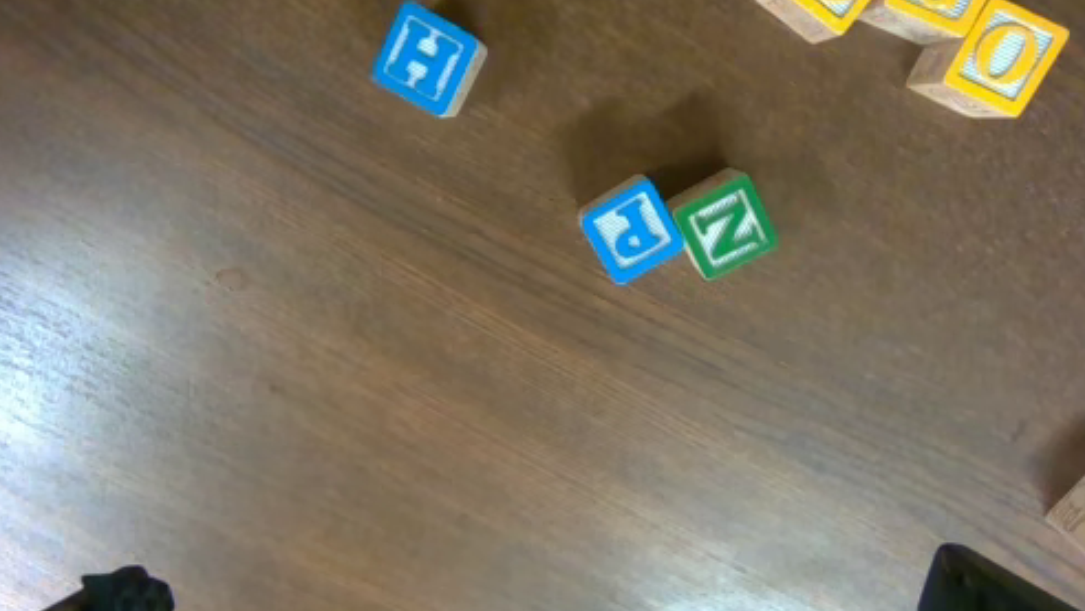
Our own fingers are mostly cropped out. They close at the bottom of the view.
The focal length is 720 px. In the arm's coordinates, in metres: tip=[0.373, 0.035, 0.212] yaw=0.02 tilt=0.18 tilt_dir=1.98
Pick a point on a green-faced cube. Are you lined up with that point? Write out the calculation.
Green-faced cube: at (722, 217)
Going straight down, the gripper lands at: (558, 282)
Gap right in the picture ≈ 0.061 m
Gap up in the picture ≈ 0.032 m
Picture right, in the arm's axes = (cos(yaw), sin(yaw)) = (cos(0.02), sin(0.02)) = (1.000, 0.020)
Picture up, in the arm's axes = (-sin(yaw), cos(yaw)) = (-0.020, 1.000)
Move = gap right · picture right + gap up · picture up = 0.061 · (1.000, 0.020) + 0.032 · (-0.020, 1.000) = (0.060, 0.033) m
Goal = tip + move = (0.373, 0.035) + (0.060, 0.033) = (0.433, 0.068) m
Length of the move = √(0.060² + 0.033²) = 0.068 m
Lined up (within 0.02 m)? 0.068 ≥ 0.02, so no
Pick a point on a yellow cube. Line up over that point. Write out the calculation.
Yellow cube: at (975, 73)
Going straight down, the gripper lands at: (558, 282)
Gap right in the picture ≈ 0.142 m
Gap up in the picture ≈ 0.082 m
Picture right, in the arm's axes = (cos(yaw), sin(yaw)) = (cos(0.02), sin(0.02)) = (1.000, 0.020)
Picture up, in the arm's axes = (-sin(yaw), cos(yaw)) = (-0.020, 1.000)
Move = gap right · picture right + gap up · picture up = 0.142 · (1.000, 0.020) + 0.082 · (-0.020, 1.000) = (0.140, 0.085) m
Goal = tip + move = (0.373, 0.035) + (0.140, 0.085) = (0.513, 0.120) m
Length of the move = √(0.140² + 0.085²) = 0.164 m
Lined up already (within 0.02 m)? 0.164 ≥ 0.02, so no
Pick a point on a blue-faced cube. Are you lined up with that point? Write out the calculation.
Blue-faced cube: at (431, 54)
Going straight down, the gripper lands at: (558, 282)
Gap right in the picture ≈ -0.046 m
Gap up in the picture ≈ 0.088 m
Picture right, in the arm's axes = (cos(yaw), sin(yaw)) = (cos(0.02), sin(0.02)) = (1.000, 0.020)
Picture up, in the arm's axes = (-sin(yaw), cos(yaw)) = (-0.020, 1.000)
Move = gap right · picture right + gap up · picture up = -0.046 · (1.000, 0.020) + 0.088 · (-0.020, 1.000) = (-0.048, 0.087) m
Goal = tip + move = (0.373, 0.035) + (-0.048, 0.087) = (0.325, 0.122) m
Length of the move = √((-0.048)² + 0.087²) = 0.099 m
Lined up (within 0.02 m)? 0.099 ≥ 0.02, so no
